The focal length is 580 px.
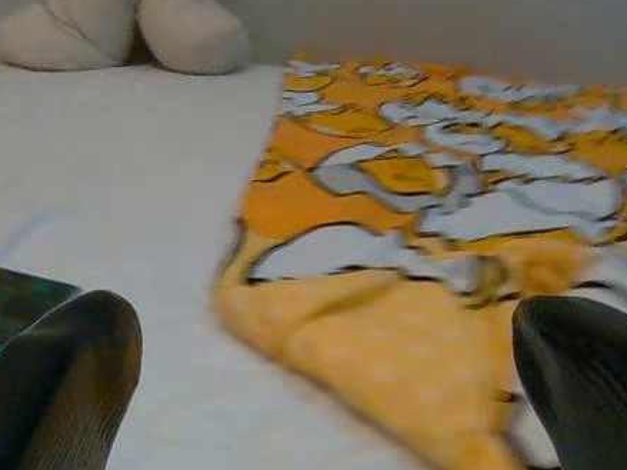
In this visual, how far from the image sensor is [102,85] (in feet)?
3.04

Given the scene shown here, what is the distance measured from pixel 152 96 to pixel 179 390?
661 millimetres

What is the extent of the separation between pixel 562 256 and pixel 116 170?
444 millimetres

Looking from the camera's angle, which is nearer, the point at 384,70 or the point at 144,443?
the point at 144,443

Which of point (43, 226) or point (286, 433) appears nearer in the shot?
point (286, 433)

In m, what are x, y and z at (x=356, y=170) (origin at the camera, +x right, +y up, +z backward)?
(0.044, 0.066, -0.622)

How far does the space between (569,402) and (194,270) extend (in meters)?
0.37

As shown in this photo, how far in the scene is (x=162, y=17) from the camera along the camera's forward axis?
1035 mm

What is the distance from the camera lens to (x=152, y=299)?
0.40 metres

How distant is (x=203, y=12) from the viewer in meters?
1.04

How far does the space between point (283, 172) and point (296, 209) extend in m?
0.09

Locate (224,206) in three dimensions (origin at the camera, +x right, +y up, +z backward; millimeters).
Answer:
(-84, 26, -549)

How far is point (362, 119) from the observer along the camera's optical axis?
82.9 cm

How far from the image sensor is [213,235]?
0.49 metres

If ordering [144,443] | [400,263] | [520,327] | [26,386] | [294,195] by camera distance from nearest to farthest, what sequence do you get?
[26,386] → [520,327] → [144,443] → [400,263] → [294,195]

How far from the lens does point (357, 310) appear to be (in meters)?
0.35

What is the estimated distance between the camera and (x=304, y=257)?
1.464 feet

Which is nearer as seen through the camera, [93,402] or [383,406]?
[93,402]

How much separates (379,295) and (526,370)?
0.876 ft

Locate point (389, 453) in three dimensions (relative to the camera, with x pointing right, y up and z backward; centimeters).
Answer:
(3.6, -10.7, -28.2)

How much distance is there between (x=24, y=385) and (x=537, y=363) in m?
0.08

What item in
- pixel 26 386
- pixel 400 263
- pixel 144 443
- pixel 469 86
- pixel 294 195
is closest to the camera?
pixel 26 386

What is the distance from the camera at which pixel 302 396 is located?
0.32m
